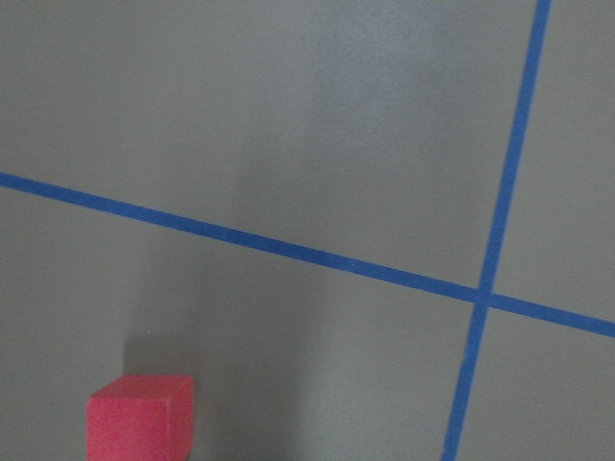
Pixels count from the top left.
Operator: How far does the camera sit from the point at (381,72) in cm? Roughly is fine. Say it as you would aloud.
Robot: Thirty-two centimetres.
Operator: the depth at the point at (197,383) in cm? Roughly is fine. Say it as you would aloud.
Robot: Thirty-two centimetres.
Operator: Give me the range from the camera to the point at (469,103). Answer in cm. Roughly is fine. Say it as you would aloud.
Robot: Thirty-two centimetres.
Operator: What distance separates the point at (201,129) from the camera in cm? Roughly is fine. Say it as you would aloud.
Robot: Thirty-two centimetres.
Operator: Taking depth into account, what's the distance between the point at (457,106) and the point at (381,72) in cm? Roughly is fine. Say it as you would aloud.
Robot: Six centimetres.
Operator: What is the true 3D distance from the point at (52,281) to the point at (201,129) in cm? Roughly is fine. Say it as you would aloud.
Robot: Fifteen centimetres.
